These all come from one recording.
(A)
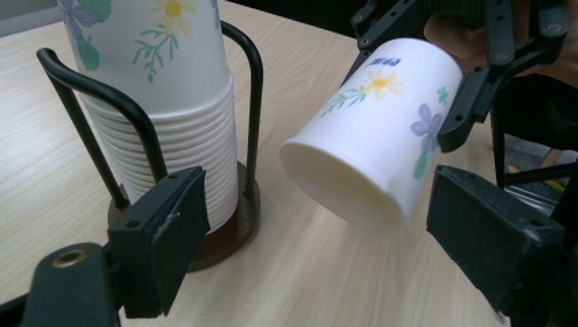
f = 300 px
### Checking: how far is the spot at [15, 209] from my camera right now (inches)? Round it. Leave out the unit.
8

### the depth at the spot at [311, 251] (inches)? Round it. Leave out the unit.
9

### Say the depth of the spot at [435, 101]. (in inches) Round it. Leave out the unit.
5

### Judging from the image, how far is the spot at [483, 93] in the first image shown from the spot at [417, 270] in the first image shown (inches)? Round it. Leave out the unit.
5

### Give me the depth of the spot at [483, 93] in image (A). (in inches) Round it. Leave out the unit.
6

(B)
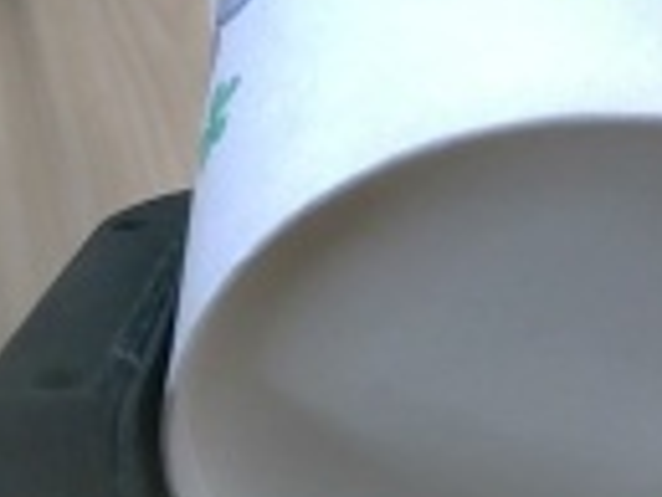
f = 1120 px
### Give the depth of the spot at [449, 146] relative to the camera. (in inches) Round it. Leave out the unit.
2

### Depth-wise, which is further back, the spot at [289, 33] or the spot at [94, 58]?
spot at [94, 58]

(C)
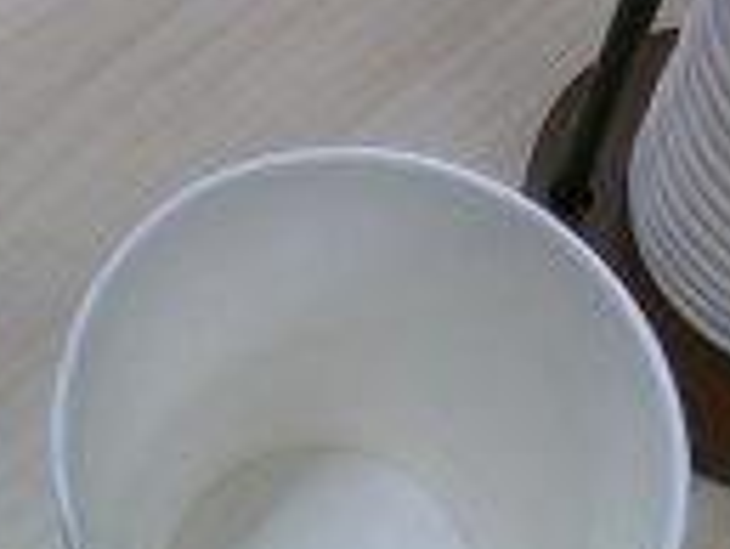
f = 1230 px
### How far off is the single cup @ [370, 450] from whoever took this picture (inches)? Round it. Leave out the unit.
9

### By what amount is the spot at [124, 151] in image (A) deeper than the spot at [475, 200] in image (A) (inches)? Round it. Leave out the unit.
3

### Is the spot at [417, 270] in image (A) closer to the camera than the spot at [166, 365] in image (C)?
No.

